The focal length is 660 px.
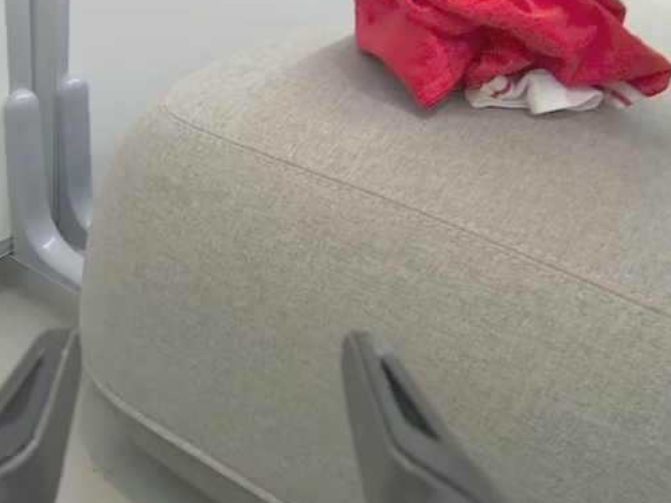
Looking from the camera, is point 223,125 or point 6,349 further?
point 6,349

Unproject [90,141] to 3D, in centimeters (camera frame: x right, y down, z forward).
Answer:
(-26.0, -12.0, 68.6)

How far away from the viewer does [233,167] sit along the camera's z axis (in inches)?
14.38

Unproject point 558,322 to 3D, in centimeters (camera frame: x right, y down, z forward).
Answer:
(9.6, 3.2, 31.6)

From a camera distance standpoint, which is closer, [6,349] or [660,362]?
[660,362]

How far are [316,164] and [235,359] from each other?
0.117m

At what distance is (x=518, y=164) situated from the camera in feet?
1.191

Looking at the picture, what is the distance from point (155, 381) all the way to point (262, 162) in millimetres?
159

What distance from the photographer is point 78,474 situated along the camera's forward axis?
0.491 metres

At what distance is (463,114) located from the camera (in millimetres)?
391

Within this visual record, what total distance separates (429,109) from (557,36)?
6.9 centimetres

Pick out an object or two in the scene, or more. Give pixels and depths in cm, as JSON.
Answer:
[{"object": "seat", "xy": [539, 299], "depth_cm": 32.0}, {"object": "crumpled red garment", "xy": [499, 16], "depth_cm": 35.7}]

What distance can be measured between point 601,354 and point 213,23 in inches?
25.28

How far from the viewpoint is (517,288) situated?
322 millimetres

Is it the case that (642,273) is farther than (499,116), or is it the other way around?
(499,116)

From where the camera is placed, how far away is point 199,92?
40.3 centimetres

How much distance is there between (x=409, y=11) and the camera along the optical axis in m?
0.363

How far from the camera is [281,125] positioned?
374 mm
